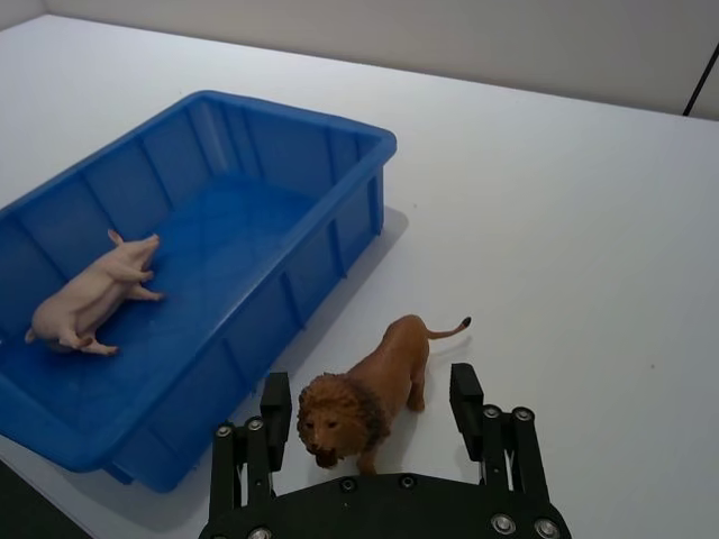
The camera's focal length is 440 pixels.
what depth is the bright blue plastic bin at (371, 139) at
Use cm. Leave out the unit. 28.3
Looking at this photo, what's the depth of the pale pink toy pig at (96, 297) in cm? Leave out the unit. 26.2
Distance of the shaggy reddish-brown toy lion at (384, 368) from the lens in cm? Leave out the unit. 19.2
